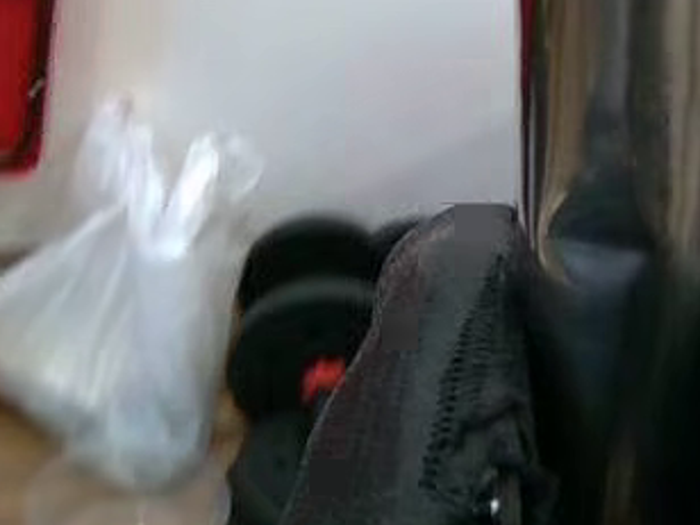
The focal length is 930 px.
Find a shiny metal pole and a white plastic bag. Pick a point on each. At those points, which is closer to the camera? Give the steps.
Shiny metal pole: at (614, 223), depth ≈ 6.8 cm
White plastic bag: at (98, 332), depth ≈ 95.8 cm
Compare the depths: 6.8 < 95.8
Answer: shiny metal pole
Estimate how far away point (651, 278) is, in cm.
6.9
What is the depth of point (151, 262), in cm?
94.8
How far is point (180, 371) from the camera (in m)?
0.942
